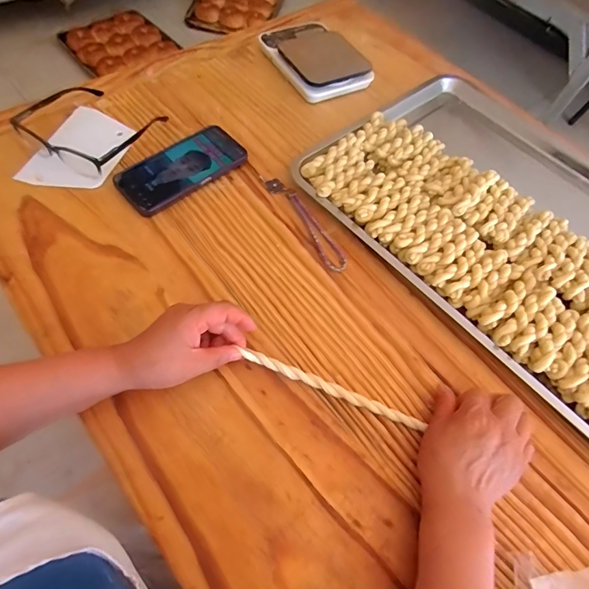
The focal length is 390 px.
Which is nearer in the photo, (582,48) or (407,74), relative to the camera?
(407,74)

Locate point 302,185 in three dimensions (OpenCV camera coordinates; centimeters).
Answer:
(1.0, -13.8, 49.5)

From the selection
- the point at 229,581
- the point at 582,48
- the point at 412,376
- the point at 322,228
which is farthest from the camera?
the point at 582,48

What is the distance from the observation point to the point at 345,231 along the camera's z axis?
48.0 cm

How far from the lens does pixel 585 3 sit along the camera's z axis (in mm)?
1447

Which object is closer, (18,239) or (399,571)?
(399,571)

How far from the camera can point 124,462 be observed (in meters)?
0.339

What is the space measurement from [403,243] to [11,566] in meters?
0.425

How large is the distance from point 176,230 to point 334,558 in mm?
368

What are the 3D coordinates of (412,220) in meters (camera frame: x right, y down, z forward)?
(0.141, -0.088, 0.464)

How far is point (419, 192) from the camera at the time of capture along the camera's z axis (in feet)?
1.598

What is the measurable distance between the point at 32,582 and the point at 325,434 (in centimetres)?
23.5

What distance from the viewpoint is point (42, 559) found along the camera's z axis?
22.9 cm

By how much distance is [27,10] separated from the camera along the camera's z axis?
168.6cm

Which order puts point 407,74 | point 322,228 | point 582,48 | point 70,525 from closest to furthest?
1. point 70,525
2. point 322,228
3. point 407,74
4. point 582,48

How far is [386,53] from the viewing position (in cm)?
67.2

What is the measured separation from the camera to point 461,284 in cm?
43.1

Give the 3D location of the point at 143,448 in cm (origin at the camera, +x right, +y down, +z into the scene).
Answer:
(-13.5, 13.7, 34.4)

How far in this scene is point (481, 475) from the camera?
1.058 feet

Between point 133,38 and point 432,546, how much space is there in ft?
6.675

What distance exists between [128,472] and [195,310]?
0.502ft

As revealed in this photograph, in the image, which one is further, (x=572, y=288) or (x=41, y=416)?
(x=572, y=288)

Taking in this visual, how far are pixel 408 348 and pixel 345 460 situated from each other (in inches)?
5.34
